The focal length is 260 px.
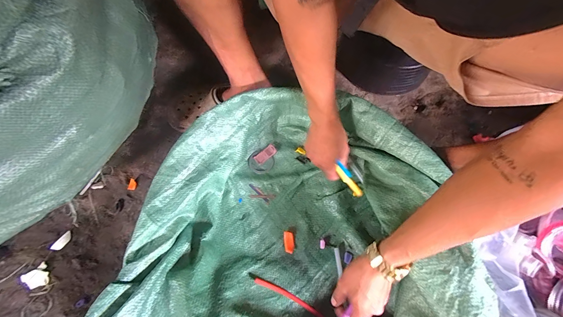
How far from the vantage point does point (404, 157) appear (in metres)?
0.464

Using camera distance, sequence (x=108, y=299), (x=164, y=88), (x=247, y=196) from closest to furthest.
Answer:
(x=108, y=299)
(x=247, y=196)
(x=164, y=88)

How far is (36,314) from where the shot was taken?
527 millimetres

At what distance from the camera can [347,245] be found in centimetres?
55.3

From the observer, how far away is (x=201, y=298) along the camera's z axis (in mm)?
451

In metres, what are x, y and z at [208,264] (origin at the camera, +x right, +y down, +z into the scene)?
(-0.139, 0.202, 0.499)

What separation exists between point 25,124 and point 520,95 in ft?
2.199

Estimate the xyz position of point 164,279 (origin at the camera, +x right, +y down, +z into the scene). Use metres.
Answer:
(-0.213, 0.220, 0.476)

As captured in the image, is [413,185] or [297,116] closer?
[413,185]

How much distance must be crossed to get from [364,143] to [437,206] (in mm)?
230

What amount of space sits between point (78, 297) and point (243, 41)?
0.608 meters

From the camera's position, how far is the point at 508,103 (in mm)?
402

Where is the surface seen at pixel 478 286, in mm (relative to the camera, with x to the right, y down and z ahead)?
(279, 181, 370)

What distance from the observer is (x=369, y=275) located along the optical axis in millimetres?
394

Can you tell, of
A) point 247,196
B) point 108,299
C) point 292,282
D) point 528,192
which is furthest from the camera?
point 247,196

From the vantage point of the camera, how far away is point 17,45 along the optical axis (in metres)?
0.275

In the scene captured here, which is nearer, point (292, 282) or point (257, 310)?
point (257, 310)

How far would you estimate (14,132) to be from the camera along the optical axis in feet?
0.999

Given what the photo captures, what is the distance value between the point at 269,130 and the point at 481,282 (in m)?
0.470

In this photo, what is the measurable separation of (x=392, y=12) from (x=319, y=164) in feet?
0.947

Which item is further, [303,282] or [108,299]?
[303,282]

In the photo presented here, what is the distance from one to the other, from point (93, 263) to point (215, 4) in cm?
56.8

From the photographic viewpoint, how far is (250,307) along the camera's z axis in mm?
472
